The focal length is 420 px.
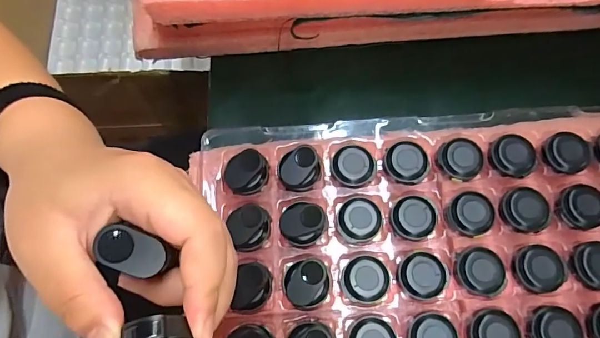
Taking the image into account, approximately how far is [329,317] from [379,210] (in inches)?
2.92

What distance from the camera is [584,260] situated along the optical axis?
0.26m

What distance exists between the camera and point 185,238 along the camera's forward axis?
161mm

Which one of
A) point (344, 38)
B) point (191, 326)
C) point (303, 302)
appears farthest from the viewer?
point (344, 38)

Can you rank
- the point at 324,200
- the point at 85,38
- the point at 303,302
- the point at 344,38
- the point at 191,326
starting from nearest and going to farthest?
the point at 191,326 < the point at 303,302 < the point at 324,200 < the point at 344,38 < the point at 85,38

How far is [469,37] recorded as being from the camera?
0.35 meters

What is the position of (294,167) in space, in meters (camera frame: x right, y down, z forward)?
(-0.003, -0.001, 0.272)

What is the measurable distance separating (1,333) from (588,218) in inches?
15.22

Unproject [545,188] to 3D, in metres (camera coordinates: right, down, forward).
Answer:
(0.162, 0.013, 0.275)

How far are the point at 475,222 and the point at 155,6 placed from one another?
24.4cm

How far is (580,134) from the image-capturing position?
28.6 cm

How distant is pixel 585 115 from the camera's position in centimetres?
29.6

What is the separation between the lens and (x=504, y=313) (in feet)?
0.82

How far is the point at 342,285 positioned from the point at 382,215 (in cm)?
5.2

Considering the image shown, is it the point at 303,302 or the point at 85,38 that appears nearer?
the point at 303,302

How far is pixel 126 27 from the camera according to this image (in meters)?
0.84

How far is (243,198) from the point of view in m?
0.28

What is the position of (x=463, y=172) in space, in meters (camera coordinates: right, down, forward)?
(0.110, 0.002, 0.280)

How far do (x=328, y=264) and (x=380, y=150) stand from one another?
0.09 metres

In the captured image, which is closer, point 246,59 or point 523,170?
point 523,170

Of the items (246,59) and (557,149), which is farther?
(246,59)

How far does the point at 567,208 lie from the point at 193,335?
243 millimetres

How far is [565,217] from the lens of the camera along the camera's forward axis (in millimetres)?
268
